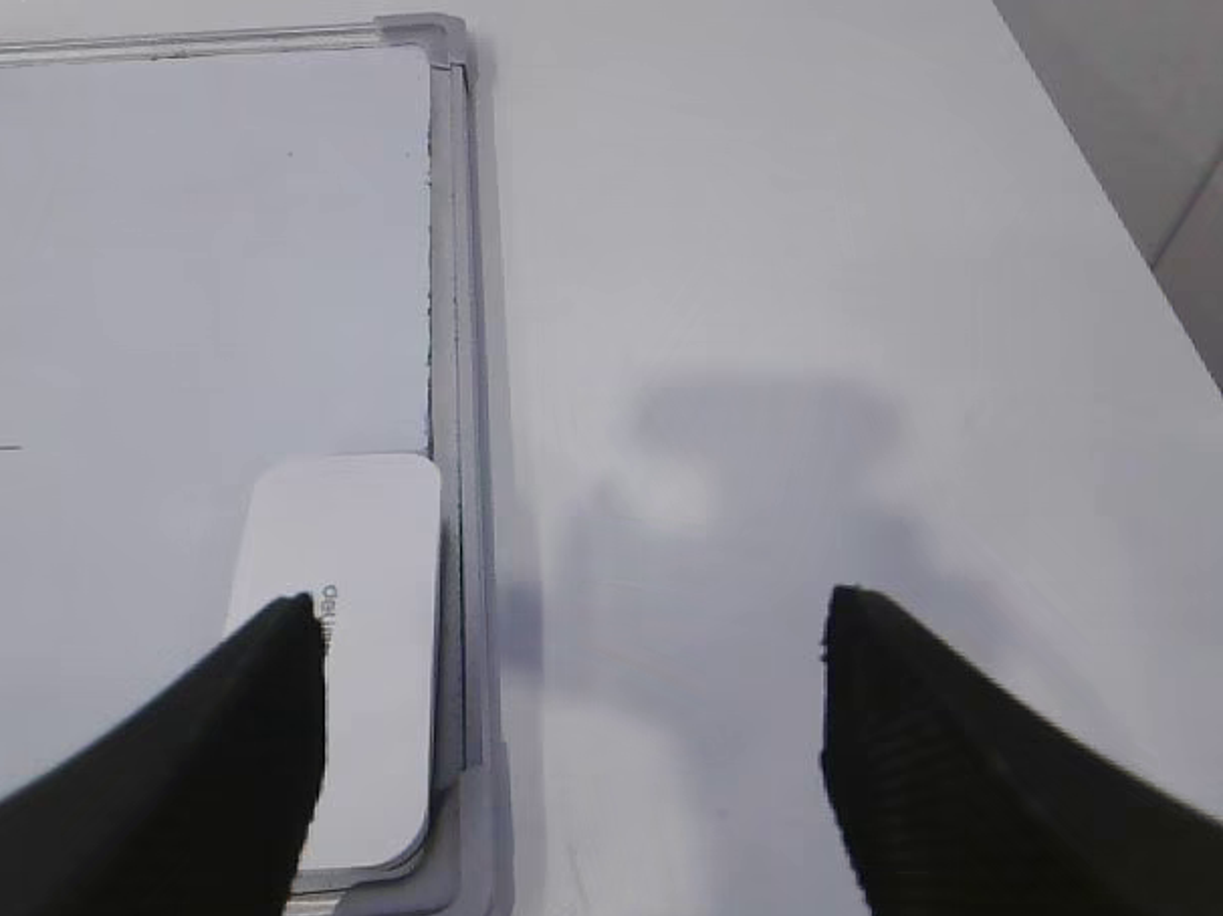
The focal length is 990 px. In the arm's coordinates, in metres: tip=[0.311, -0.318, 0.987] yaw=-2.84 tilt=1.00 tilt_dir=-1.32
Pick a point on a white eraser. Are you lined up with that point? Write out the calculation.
White eraser: at (342, 529)
Spot straight below the gripper: (512, 908)
Error right in the image ≈ -0.058 m
Error up in the image ≈ 0.108 m
Image right, in the arm's axes = (cos(yaw), sin(yaw)) = (cos(-2.84), sin(-2.84)) = (-0.955, -0.297)
Image up, in the arm's axes = (-sin(yaw), cos(yaw)) = (0.297, -0.955)
Move = error right · image right + error up · image up = -0.058 · (-0.955, -0.297) + 0.108 · (0.297, -0.955) = (0.087, -0.086) m
Goal = tip + move = (0.311, -0.318) + (0.087, -0.086) = (0.398, -0.404) m
Length of the move = √(0.087² + (-0.086)²) = 0.122 m
Lined up (within 0.02 m)? 0.122 ≥ 0.02, so no
